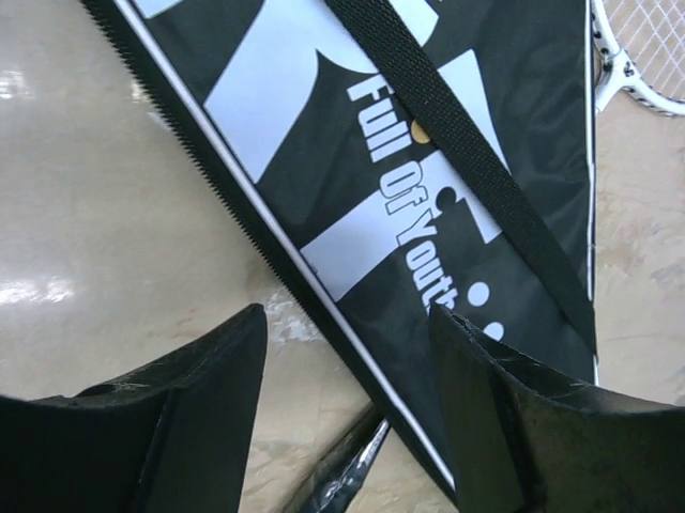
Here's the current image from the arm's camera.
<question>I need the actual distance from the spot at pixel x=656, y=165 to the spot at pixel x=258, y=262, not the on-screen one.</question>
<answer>24.7 centimeters</answer>
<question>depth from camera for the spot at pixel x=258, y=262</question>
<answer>18.8 centimeters</answer>
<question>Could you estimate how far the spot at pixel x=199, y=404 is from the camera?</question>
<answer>8.2 centimeters</answer>
